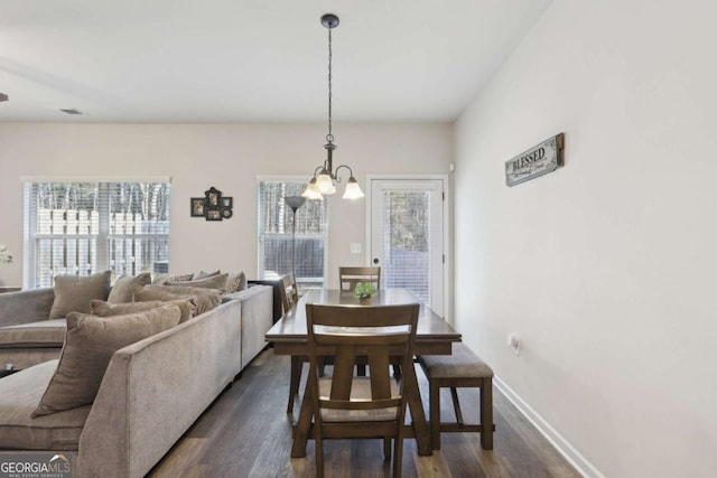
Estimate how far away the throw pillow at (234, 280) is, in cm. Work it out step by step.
Edges: (243, 271), (228, 293)
Physical size ~ 26.9 cm
Size in the image = sqrt((243 - 228)**2 + (293 - 271)**2) = 27 px
Focal length ~ 370 px
Distance = focal length * physical size / size in the image = 370 * 26.9 / 27 = 368.6 cm
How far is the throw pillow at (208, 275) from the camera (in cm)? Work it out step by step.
Edges: (193, 277), (220, 271)
Physical size ~ 28.9 cm
Size in the image = sqrt((220 - 193)**2 + (277 - 271)**2) = 28 px
Distance = focal length * physical size / size in the image = 370 * 28.9 / 28 = 381.9 cm
